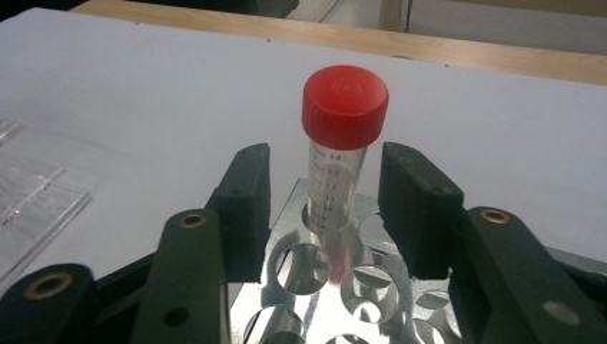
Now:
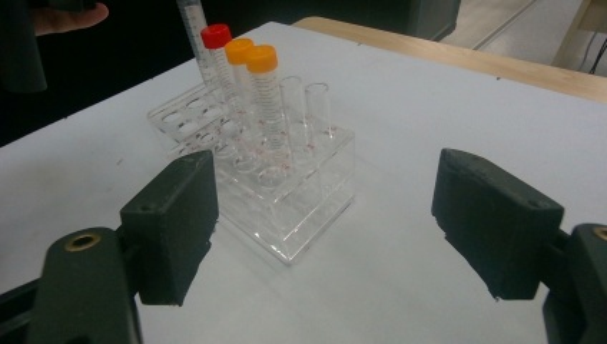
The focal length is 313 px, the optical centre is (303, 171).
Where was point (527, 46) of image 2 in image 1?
[363, 14]
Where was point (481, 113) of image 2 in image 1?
[246, 77]
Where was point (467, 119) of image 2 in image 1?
[231, 85]
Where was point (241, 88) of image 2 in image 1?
out of view
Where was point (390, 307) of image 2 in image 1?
hidden
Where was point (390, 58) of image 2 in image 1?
[167, 33]
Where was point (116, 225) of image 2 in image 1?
out of view
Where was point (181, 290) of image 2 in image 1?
on the gripper
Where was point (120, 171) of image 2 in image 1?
out of view
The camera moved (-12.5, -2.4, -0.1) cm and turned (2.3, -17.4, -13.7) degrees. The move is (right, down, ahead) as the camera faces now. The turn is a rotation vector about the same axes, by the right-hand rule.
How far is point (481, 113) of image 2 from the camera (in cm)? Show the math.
Match in image 1: (246, 77)
Lens distortion: small
Corrected for the turn = (246, 77) rotated by (-2.3, 17.4, 13.7) degrees = (363, 91)
Shift in x = 363 - 481 = -118 px
Pixels from centre = 363 - 303 = 60 px
Depth = (focal length * move right - pixels from centre * move ahead) / shift = (313 * (-12.5) - 60 * (-0.1)) / (-118) = (-3912.5 - (-6)) / (-118) = -3906.5 / (-118) = 33.1 cm
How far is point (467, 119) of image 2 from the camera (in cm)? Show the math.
Match in image 1: (231, 85)
Lens distortion: small
Corrected for the turn = (231, 85) rotated by (-2.3, 17.4, 13.7) degrees = (347, 96)
Shift in x = 347 - 467 = -120 px
Pixels from centre = 347 - 303 = 44 px
Depth = (focal length * move right - pixels from centre * move ahead) / shift = (313 * (-12.5) - 44 * (-0.1)) / (-120) = (-3912.5 - (-4.4)) / (-120) = -3908.1 / (-120) = 32.6 cm
